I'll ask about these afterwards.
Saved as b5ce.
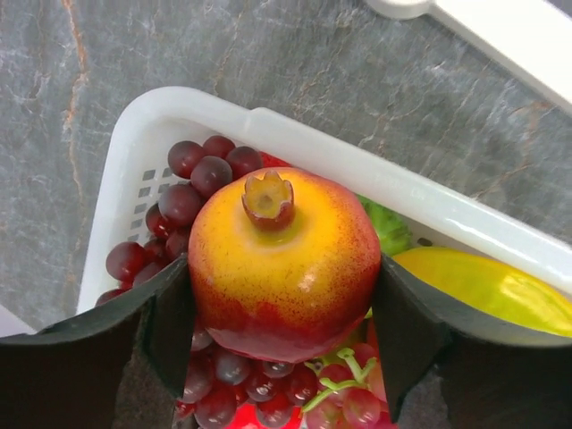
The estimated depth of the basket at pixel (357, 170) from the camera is 14.4cm.
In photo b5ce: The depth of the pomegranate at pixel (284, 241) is 11.0cm.
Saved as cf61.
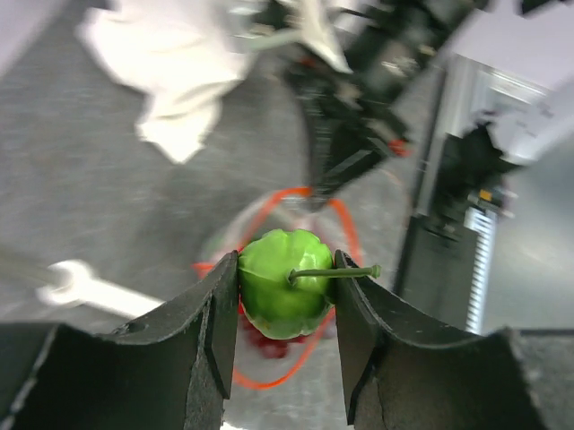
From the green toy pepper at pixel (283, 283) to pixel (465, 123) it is 67.2cm.
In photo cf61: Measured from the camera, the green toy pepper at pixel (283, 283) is 12.3cm away.
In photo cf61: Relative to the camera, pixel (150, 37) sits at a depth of 56.0cm.
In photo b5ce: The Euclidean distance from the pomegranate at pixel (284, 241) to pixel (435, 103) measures 16.7cm.
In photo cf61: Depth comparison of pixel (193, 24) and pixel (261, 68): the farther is pixel (261, 68).
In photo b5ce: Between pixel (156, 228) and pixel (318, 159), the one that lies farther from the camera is pixel (156, 228).
